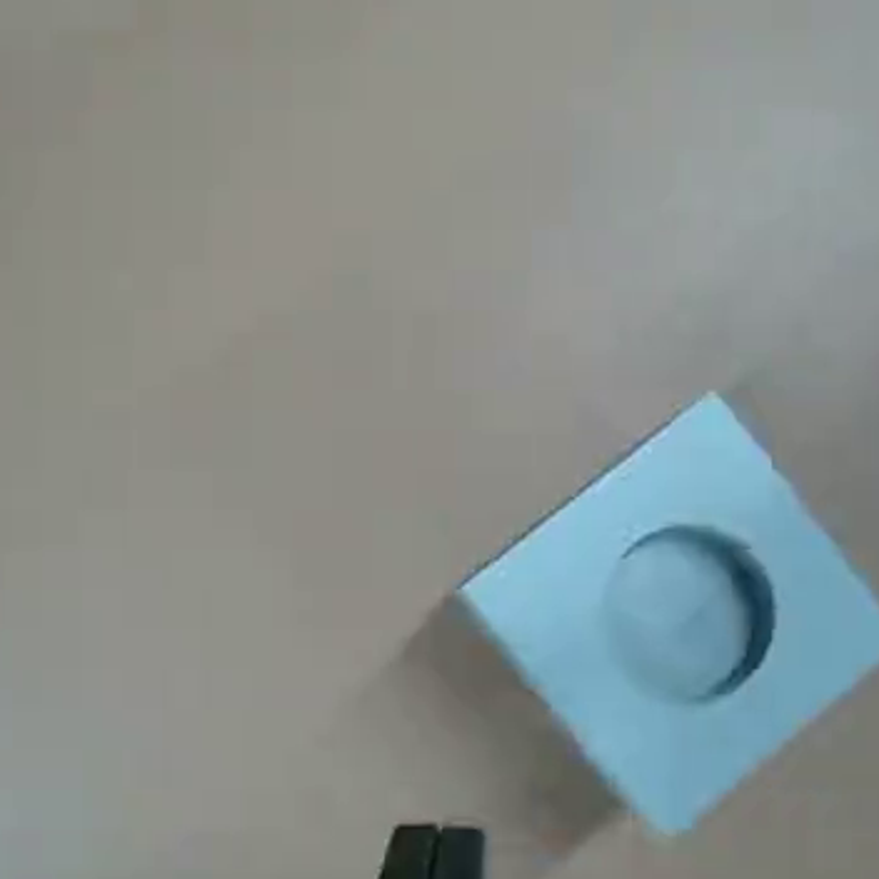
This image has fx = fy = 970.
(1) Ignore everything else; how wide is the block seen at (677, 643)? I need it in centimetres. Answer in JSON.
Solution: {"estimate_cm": 9.3}
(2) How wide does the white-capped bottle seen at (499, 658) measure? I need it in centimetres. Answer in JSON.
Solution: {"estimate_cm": null}
